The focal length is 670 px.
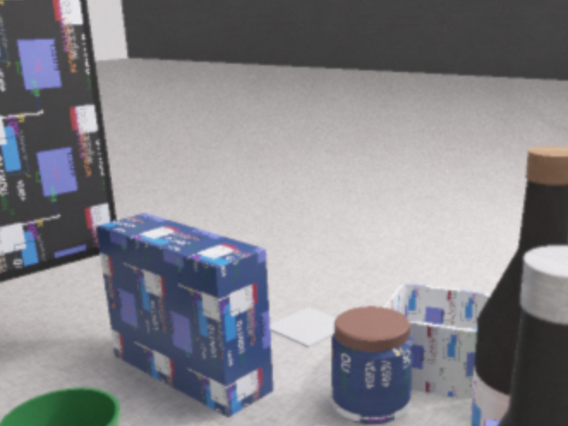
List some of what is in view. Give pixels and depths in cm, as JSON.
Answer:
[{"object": "bin", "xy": [436, 344], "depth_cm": 67.1}, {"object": "tile", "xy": [306, 327], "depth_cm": 84.6}]

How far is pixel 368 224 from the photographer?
125.5cm

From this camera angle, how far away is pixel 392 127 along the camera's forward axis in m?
2.23

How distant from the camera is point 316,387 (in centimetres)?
71.4

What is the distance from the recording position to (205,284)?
2.097ft
